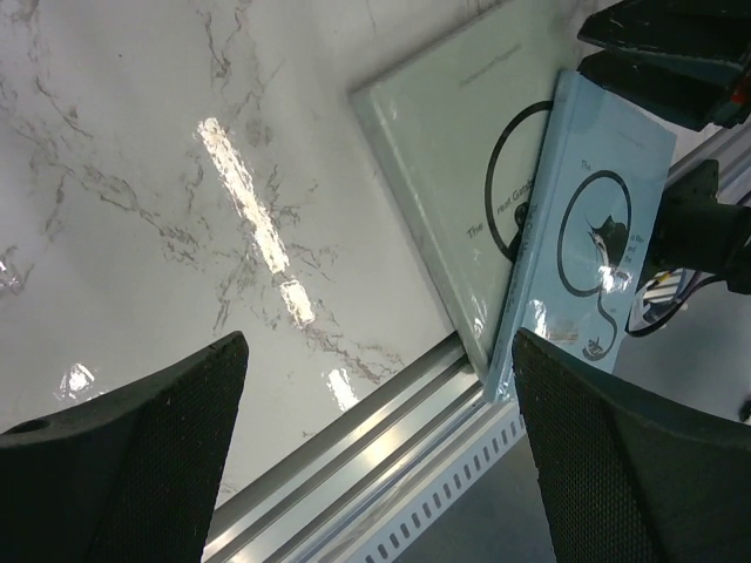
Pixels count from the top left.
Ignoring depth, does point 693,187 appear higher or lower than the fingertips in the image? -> Higher
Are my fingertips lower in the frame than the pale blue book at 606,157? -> Yes
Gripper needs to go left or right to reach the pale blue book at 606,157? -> Right
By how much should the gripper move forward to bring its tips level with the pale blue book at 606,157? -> 18.1 cm
